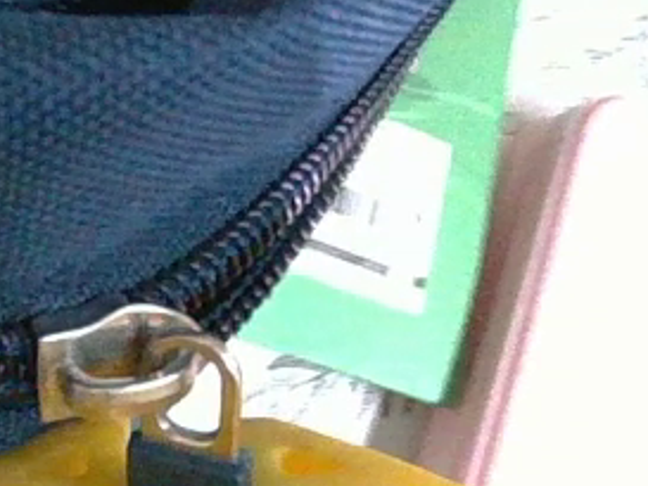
From the look of it, point [577, 152] is 22.0 centimeters from the camera.
From the look of it, point [637, 309] is 23.2 centimeters from the camera.
From the look of it, point [271, 382] is 20.7 centimeters from the camera.
From the look of it, point [437, 378] is 20.8 centimeters from the camera.
